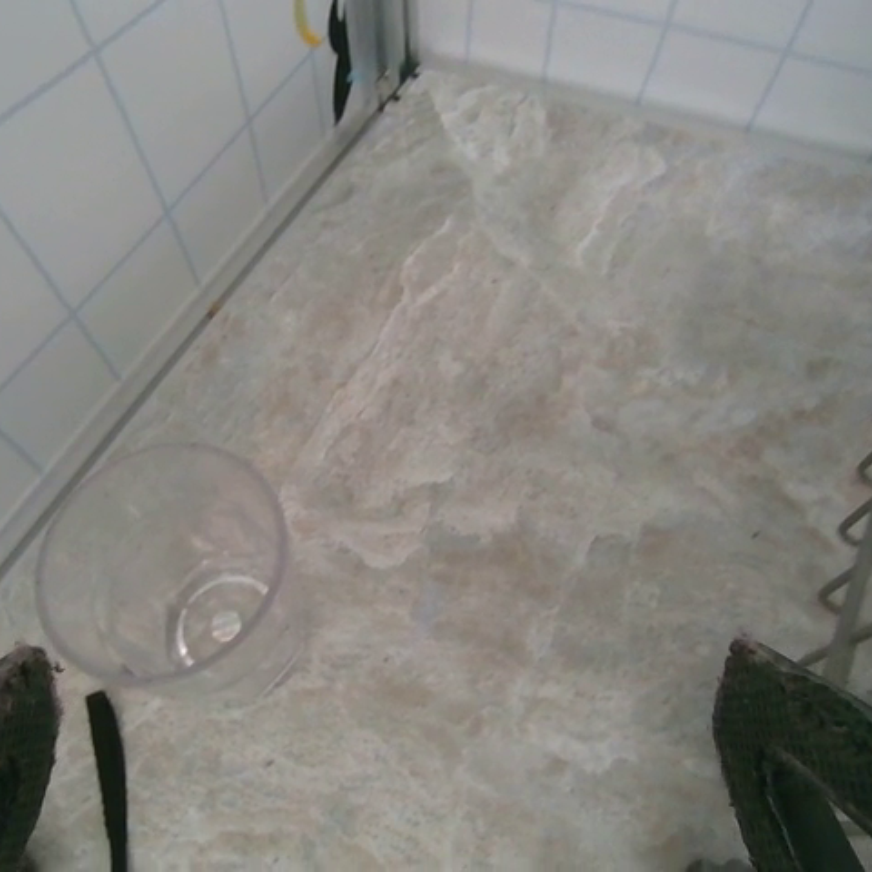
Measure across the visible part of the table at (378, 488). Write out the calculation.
True size ≈ 32.7 cm
Opposite edges: (127, 430), (816, 589)
Apparent size = √((816 − 127)² + (589 − 430)²) = 707 px
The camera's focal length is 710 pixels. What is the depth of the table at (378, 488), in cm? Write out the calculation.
Distance from the camera = focal length × true size / apparent size = 710 × 32.7 / 707 = 32.8 cm
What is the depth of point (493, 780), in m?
0.269
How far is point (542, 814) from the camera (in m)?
0.262
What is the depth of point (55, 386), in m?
0.386
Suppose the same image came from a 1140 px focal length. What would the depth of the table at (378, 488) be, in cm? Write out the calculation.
Distance from the camera = focal length × true size / apparent size = 1140 × 32.7 / 707 = 52.7 cm
